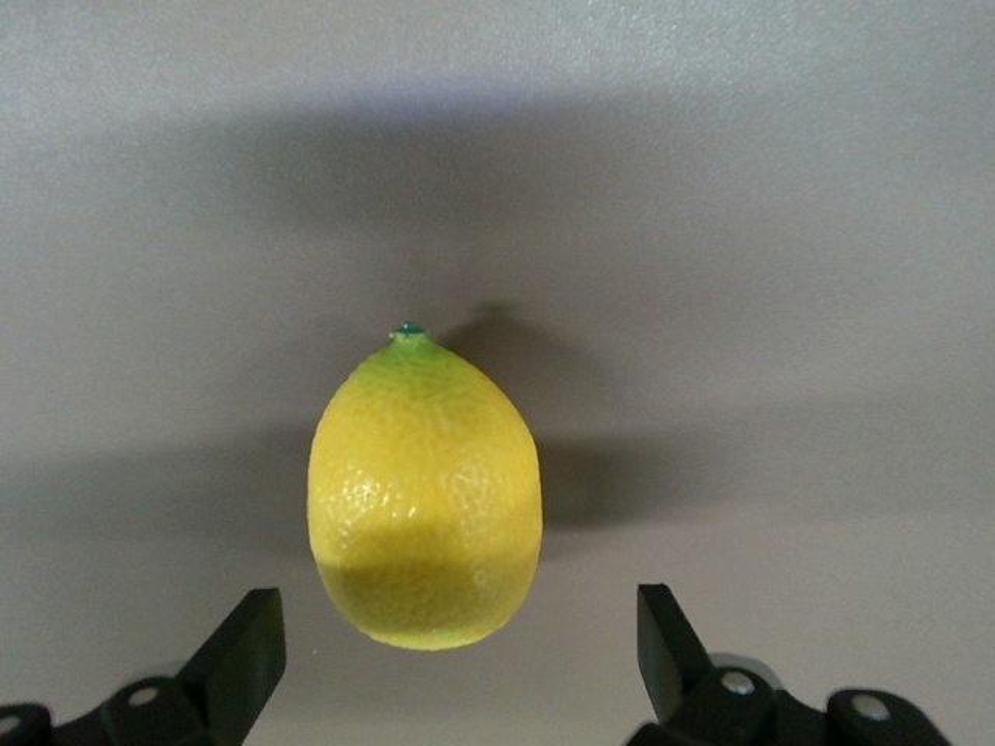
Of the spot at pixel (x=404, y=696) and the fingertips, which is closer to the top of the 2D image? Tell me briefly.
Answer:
The fingertips are nearer the top of the 2D image than the spot at pixel (x=404, y=696).
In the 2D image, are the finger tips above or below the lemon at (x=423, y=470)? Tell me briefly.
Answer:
The finger tips appear below the lemon at (x=423, y=470) in the 2D image.
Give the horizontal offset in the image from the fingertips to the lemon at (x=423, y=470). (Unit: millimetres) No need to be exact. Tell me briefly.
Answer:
Should be 7 millimetres to the left.
